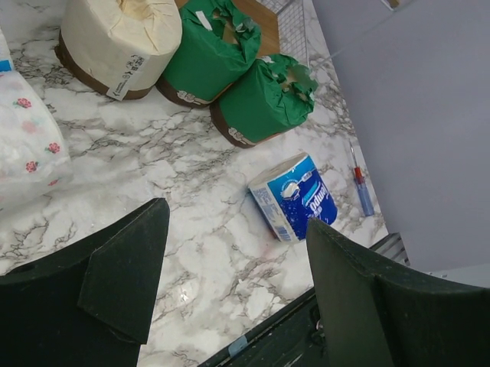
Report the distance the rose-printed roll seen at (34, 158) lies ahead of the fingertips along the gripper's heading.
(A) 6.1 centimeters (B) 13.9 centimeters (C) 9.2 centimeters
C
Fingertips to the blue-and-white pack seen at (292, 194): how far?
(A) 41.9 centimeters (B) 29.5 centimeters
B
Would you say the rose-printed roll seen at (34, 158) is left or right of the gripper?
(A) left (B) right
A
